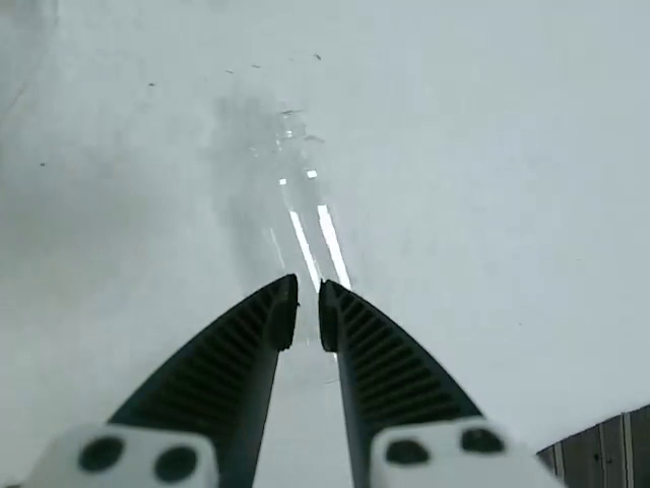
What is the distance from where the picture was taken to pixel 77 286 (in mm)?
194

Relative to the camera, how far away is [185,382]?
0.299 ft

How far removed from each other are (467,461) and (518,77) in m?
0.201

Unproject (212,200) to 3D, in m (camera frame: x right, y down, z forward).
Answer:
(-0.054, -0.019, 0.202)

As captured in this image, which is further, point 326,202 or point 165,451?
point 326,202

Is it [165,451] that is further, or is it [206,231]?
[206,231]

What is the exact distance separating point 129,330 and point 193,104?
0.102 m

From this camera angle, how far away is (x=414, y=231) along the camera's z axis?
226 mm

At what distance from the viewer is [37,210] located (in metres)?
0.186

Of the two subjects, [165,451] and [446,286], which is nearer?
[165,451]

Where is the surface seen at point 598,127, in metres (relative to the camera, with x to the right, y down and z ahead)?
(0.139, -0.061, 0.241)

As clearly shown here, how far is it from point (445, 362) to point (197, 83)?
0.180m

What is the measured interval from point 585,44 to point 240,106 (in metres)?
0.173

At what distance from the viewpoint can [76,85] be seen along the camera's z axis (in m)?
0.183

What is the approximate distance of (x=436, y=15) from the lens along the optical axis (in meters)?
0.208

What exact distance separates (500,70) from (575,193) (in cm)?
7.8

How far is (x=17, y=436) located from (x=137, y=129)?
5.60 inches

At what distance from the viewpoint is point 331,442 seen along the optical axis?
232mm

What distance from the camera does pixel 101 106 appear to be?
18.6cm

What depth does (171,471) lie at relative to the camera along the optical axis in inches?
2.79

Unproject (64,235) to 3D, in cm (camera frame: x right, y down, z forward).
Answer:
(-11.1, -0.4, 19.0)
